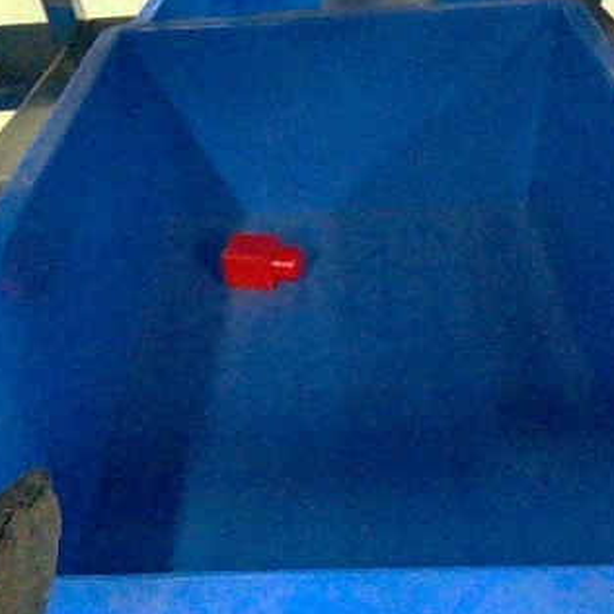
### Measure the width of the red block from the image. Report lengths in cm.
6.4 centimeters

